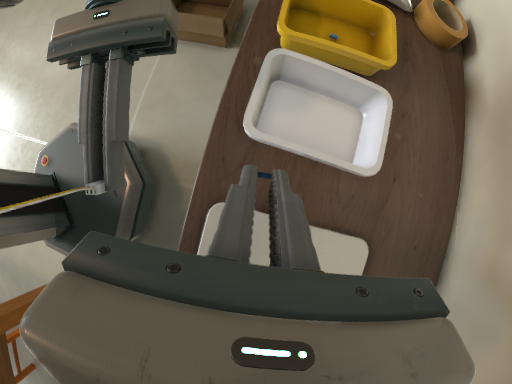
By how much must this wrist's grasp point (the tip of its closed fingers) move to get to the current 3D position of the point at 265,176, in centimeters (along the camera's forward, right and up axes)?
(-0.4, 0.2, 0.3)

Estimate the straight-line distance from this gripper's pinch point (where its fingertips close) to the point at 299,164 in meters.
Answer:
0.139

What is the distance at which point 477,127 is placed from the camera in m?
0.320

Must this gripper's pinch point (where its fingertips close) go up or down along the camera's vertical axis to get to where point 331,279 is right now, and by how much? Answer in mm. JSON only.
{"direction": "down", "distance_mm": 37}

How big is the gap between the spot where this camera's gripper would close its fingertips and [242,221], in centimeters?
9.1

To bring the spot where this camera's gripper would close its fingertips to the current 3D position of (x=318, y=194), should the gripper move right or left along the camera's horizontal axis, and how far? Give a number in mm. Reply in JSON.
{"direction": "right", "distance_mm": 77}

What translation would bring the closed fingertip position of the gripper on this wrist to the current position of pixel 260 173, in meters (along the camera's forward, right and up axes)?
(-0.005, -0.002, 0.006)

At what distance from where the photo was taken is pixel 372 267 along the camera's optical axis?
33.5 centimetres

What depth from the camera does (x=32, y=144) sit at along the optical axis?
1083 millimetres

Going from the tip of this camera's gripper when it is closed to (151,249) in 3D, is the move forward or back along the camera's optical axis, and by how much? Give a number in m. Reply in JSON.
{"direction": "back", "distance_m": 0.132}

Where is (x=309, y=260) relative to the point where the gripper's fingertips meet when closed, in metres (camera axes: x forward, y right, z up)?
(-0.107, 0.016, -0.037)

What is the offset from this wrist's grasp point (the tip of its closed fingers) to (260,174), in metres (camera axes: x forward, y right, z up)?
(-0.005, -0.002, 0.005)

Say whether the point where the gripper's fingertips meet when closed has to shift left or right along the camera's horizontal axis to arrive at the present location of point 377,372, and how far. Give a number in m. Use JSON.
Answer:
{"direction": "right", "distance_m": 0.022}

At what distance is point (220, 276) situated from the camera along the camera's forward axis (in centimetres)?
7.1

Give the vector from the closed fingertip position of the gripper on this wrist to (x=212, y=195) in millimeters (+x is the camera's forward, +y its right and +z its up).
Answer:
(120, -62, -13)

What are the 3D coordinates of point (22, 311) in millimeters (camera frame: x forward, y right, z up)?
(612, -892, -456)

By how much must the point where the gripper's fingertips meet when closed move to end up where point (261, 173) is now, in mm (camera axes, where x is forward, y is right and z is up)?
(-5, -2, 6)
